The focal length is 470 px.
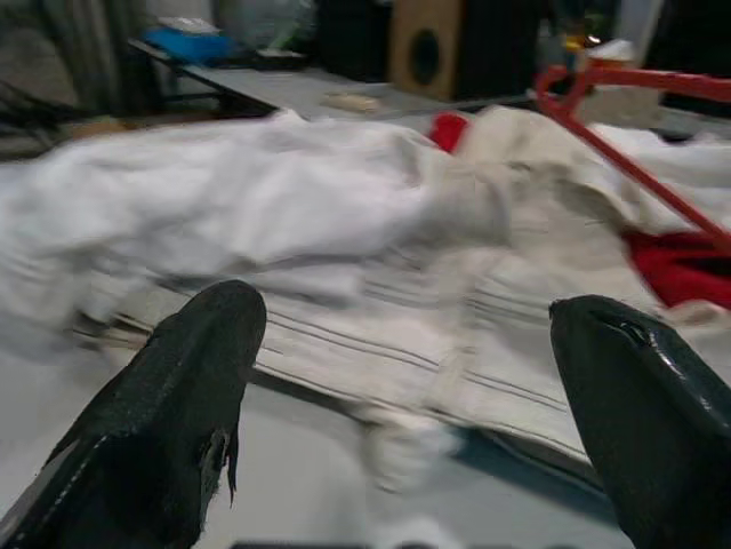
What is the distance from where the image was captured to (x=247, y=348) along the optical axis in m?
0.091

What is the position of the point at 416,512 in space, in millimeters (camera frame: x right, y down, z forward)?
(19, 92, 182)

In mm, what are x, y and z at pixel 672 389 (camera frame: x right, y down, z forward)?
(43, 16, 65)

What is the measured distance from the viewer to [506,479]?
0.644 feet

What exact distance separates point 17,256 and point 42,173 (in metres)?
0.045

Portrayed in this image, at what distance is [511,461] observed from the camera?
0.669 ft

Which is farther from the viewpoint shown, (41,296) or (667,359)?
(41,296)

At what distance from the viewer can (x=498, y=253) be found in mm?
285

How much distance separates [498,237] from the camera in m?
0.305

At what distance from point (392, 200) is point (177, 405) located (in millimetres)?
232

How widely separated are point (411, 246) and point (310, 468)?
0.147 metres

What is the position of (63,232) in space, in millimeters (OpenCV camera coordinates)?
(-159, -23, 243)

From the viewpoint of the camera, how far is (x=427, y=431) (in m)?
0.199

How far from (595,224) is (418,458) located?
23.7 cm

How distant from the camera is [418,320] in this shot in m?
0.260

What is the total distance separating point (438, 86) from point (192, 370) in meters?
1.009

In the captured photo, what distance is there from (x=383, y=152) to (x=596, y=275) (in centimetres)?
16.1

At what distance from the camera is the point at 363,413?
21.3 centimetres

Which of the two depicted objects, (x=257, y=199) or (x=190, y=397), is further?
(x=257, y=199)

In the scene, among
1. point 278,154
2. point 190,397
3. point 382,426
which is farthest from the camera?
point 278,154

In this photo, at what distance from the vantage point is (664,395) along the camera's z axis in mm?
66

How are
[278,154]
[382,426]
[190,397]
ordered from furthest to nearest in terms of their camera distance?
[278,154] → [382,426] → [190,397]
